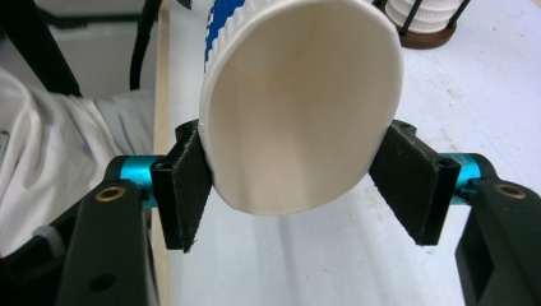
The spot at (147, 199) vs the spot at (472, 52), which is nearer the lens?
spot at (147, 199)
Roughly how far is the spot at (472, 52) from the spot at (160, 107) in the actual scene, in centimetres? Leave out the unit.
36.6
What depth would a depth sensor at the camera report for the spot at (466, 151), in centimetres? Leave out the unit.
25.6
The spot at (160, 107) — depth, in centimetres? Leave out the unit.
27.5
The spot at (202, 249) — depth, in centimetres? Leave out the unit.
20.5
